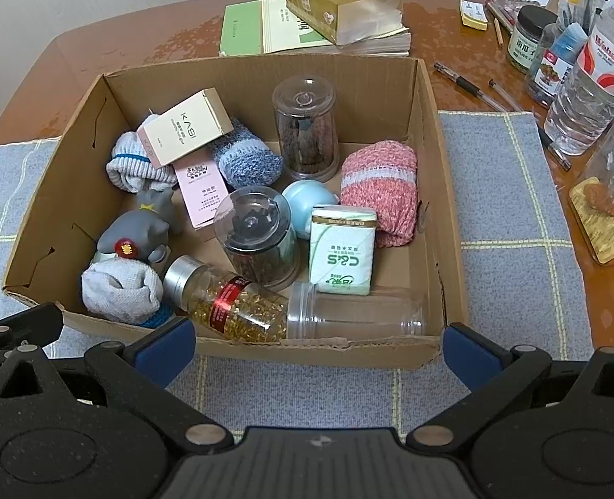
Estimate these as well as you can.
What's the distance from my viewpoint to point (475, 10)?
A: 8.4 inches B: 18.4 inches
B

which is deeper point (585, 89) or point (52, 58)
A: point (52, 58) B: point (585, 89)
A

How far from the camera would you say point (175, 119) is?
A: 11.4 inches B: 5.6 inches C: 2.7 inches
A

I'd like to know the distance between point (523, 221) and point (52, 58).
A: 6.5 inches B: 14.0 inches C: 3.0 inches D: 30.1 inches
D

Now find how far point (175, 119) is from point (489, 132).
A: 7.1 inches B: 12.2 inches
B

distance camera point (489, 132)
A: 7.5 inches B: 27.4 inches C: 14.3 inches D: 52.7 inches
C

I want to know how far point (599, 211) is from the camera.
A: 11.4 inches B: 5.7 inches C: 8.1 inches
A

